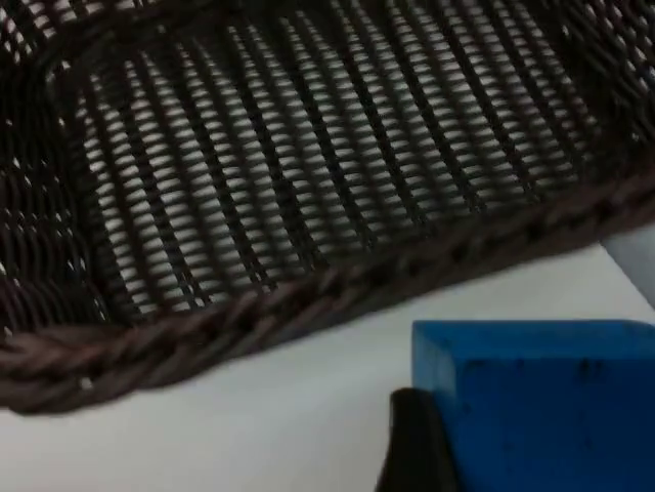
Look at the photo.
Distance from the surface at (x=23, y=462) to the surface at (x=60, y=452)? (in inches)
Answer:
about 0.9 in
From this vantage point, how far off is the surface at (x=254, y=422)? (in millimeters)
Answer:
about 442 mm
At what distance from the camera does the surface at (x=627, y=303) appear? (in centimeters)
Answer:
about 54.5 cm
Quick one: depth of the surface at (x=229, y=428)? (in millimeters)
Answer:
about 437 mm
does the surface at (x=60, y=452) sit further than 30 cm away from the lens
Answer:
yes
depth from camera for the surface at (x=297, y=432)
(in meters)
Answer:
about 0.443 m
